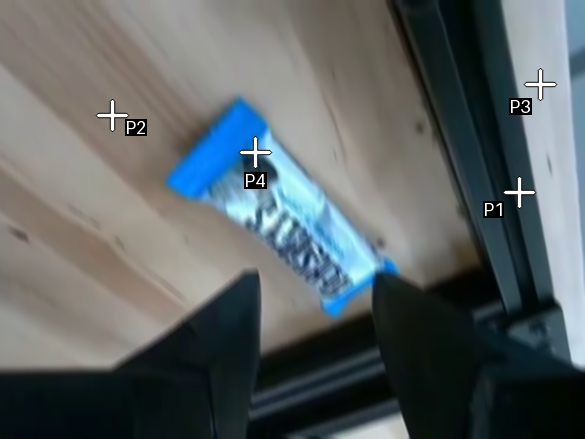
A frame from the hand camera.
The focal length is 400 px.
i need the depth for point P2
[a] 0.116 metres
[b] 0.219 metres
[a]
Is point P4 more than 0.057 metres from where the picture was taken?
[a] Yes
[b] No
[a]
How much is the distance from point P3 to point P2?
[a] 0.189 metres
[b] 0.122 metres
[b]
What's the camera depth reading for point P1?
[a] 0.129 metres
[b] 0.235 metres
[a]
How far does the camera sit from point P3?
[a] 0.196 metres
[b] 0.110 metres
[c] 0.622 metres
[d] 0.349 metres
[b]
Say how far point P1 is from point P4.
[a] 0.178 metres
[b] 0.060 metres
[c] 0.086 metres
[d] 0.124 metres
[c]
